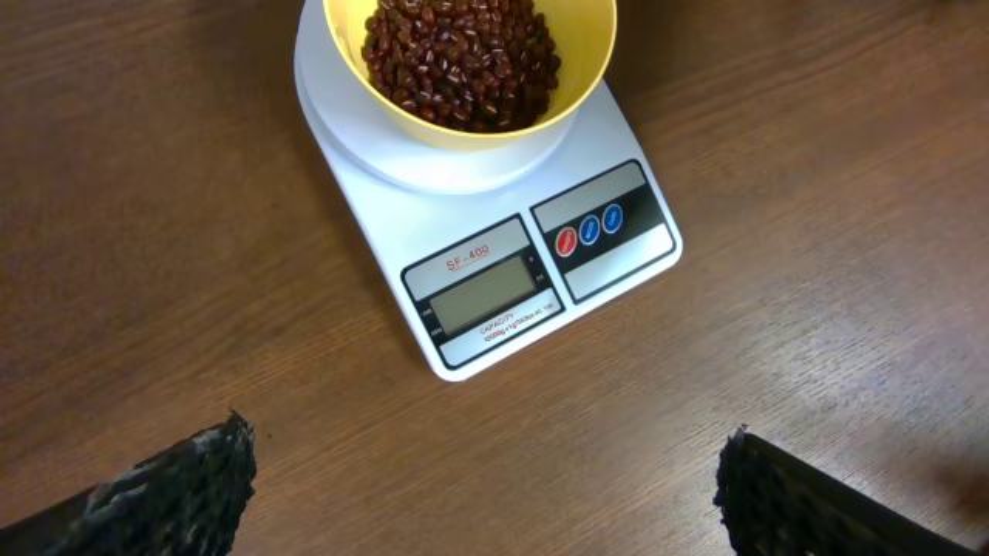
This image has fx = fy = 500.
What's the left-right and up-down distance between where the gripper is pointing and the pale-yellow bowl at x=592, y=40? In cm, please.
right 4 cm; up 7 cm
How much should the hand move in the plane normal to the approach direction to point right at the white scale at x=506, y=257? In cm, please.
right 1 cm; down 3 cm
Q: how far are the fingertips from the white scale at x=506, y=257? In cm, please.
approximately 17 cm
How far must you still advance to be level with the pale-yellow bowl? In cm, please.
approximately 18 cm
